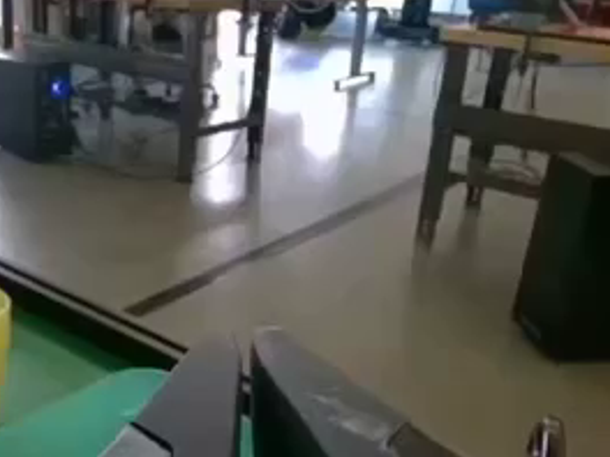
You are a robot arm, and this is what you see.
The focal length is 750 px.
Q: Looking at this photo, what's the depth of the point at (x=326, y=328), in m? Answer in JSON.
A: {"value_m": 1.56}
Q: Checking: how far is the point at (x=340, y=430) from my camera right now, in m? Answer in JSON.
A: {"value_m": 0.07}
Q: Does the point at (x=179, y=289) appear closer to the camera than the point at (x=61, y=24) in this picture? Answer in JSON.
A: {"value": true}
